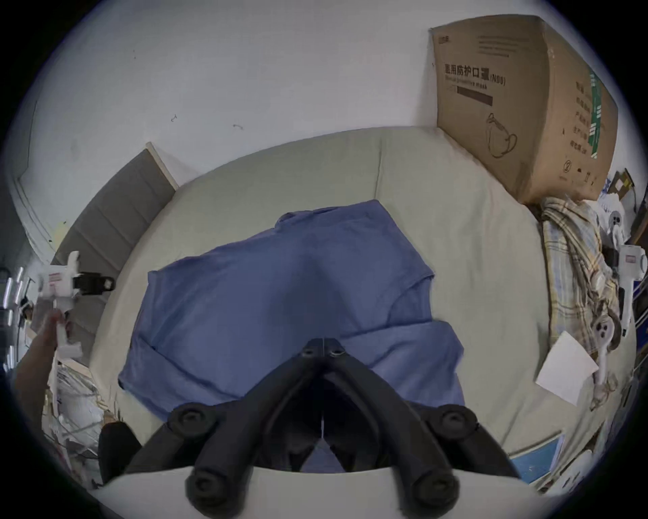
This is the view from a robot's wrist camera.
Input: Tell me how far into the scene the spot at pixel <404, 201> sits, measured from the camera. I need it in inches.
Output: 14.0 inches
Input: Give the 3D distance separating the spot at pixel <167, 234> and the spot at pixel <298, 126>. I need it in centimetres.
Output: 70.3 centimetres
